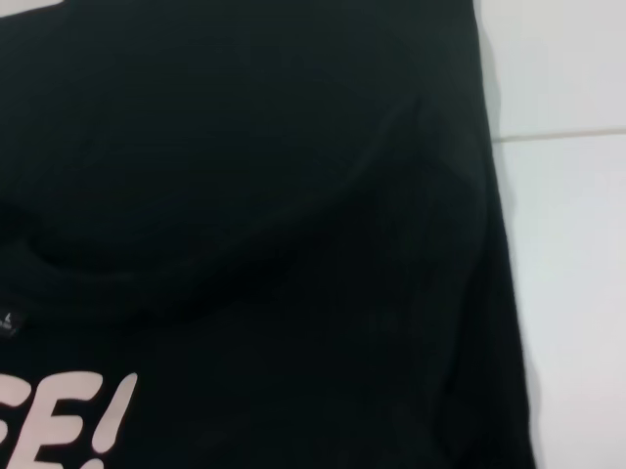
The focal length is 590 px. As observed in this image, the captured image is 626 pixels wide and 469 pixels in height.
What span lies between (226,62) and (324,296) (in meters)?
0.194

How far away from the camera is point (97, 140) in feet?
1.245

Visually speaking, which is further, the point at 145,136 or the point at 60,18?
the point at 60,18

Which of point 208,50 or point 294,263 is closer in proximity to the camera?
point 294,263

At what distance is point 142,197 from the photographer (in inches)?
13.33

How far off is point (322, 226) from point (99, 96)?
0.210 meters

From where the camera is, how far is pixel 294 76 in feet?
1.207

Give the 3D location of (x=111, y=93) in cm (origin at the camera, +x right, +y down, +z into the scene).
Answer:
(-14.1, -9.7, 40.5)

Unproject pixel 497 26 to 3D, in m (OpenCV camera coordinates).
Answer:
(0.106, -0.125, 0.356)

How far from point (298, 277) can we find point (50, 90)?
0.851ft

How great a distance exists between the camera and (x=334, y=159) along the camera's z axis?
320 millimetres

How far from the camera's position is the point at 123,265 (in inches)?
12.31

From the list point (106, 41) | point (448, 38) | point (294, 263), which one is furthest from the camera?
point (106, 41)

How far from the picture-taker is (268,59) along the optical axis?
38.4cm

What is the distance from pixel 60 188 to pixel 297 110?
0.152 m

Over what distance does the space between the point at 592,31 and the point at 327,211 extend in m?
0.187

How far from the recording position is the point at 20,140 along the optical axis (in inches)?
15.75

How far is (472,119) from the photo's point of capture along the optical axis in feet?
1.036

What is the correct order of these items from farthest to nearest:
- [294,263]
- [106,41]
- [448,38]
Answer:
[106,41] > [448,38] > [294,263]

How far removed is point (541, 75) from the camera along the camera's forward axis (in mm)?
326

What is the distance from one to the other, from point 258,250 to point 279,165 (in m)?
0.061

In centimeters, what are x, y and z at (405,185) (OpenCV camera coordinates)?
(4.4, -2.6, 29.9)

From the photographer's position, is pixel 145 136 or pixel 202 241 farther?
pixel 145 136
